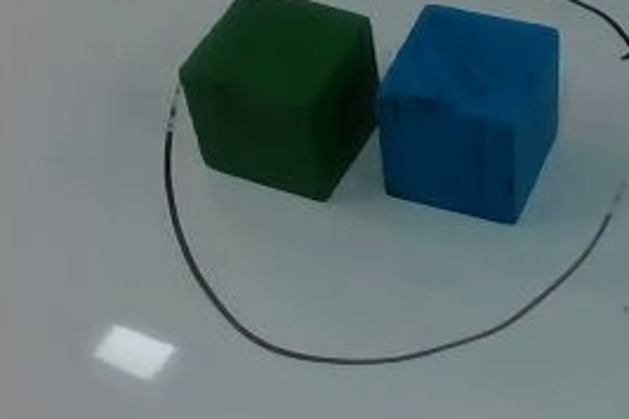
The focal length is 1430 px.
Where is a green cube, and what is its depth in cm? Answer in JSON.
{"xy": [281, 81], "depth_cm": 48.5}
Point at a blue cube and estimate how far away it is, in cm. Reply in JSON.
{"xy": [469, 92], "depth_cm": 47.3}
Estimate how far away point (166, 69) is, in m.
0.569
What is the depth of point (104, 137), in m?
0.546
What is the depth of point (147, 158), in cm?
53.8
